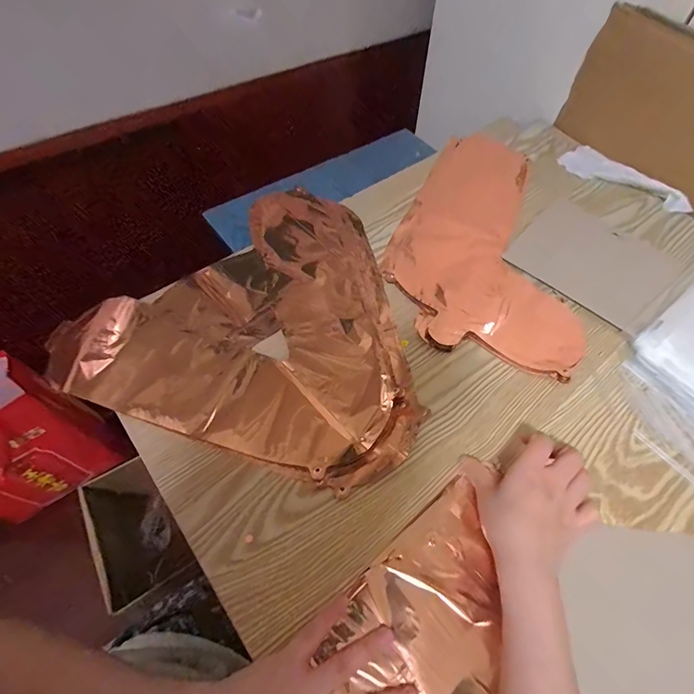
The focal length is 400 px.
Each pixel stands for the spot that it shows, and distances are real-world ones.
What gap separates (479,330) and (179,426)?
34.0 cm

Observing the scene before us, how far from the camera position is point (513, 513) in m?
0.309

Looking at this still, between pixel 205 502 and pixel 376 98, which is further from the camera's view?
pixel 376 98

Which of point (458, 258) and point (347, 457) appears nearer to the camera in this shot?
point (347, 457)

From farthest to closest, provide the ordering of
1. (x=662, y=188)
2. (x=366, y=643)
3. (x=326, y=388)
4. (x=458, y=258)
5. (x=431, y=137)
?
(x=431, y=137)
(x=662, y=188)
(x=458, y=258)
(x=326, y=388)
(x=366, y=643)

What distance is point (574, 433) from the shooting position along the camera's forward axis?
40.5 centimetres

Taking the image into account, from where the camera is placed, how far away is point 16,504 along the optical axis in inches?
39.96

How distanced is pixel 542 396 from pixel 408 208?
330 mm

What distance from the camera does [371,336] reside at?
18.05 inches

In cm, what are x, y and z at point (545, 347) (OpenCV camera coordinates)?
(23.2, 0.1, 45.6)

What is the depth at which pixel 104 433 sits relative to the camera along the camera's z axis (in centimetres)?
101.3

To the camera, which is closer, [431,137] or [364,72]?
[364,72]

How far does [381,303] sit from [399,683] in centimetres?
36.0

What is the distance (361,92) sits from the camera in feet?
3.028

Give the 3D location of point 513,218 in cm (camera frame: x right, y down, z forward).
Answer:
(25.1, -19.2, 58.5)

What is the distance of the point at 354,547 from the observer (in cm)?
34.7

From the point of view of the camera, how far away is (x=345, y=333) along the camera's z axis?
461 millimetres

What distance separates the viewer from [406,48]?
896mm

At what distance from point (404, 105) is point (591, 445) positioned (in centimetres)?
92.2

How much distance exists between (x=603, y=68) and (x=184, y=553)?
42.74 inches

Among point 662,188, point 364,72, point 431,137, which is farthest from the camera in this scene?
point 431,137

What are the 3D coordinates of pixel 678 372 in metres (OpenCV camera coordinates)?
(0.379, 0.029, 0.439)

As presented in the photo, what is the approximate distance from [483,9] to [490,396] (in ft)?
3.144
